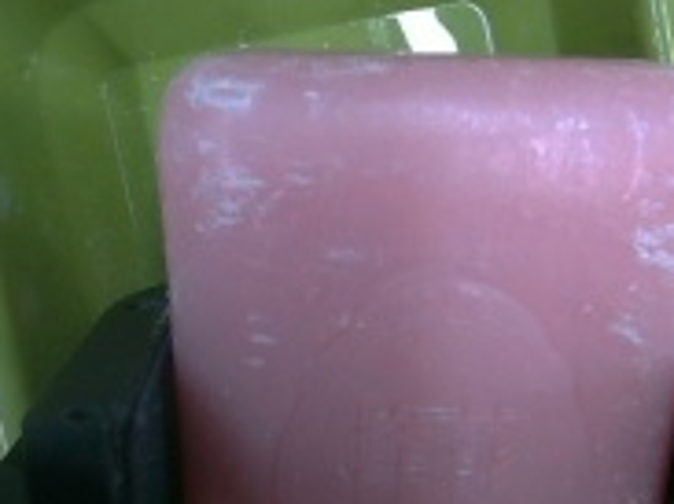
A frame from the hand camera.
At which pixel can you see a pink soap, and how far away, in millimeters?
x=436, y=410, 66mm
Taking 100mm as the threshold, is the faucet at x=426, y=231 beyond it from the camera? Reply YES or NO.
I can't tell, because I don't see any faucet.
